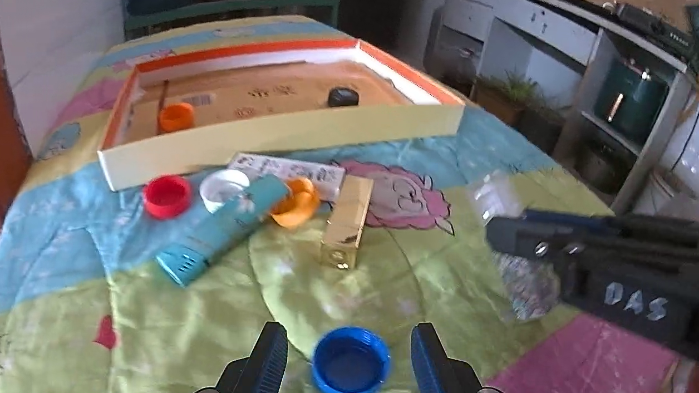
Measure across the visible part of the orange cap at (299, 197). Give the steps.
Actual size ≈ 3.2 cm
Endpoints: (285, 227), (309, 179)
Size in the image = √((309 - 285)² + (227 - 179)²) = 54 px
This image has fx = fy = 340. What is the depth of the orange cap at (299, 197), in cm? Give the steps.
Depth = focal length · actual size / size in the image = 340 · 3.2 / 54 = 20.1 cm
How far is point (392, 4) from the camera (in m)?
2.010
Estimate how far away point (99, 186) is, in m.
0.198
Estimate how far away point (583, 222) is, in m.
0.138
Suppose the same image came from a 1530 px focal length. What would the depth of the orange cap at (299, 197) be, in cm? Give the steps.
Depth = focal length · actual size / size in the image = 1530 · 3.2 / 54 = 90.7 cm
